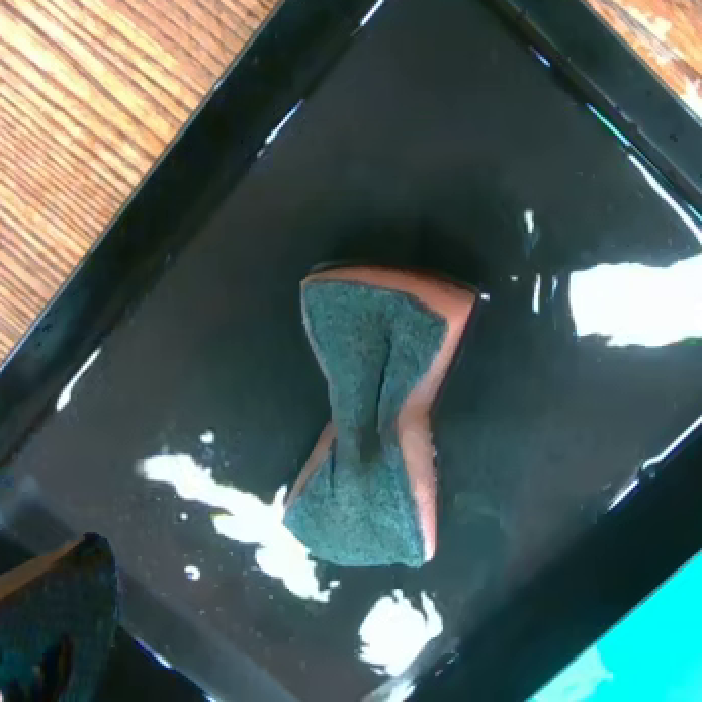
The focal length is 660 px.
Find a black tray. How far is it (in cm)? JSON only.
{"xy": [195, 239], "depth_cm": 21.8}
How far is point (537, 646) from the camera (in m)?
0.222
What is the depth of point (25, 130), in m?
0.216
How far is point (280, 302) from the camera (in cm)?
22.1
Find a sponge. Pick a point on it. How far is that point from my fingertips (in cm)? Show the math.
Where the fingertips would meet: at (430, 572), depth ≈ 9.5 cm
Sponge: at (371, 419), depth ≈ 20.2 cm
Ahead = object depth - fingertip depth = 20.2 - 9.5 = 10.7 cm
Right of the fingertips ≈ -1.9 cm
Down from the fingertips ≈ -0.9 cm
Total distance = √(ahead² + right² + down²) = √(10.7² + (-1.9)² + (-0.9)²) = 10.9 cm
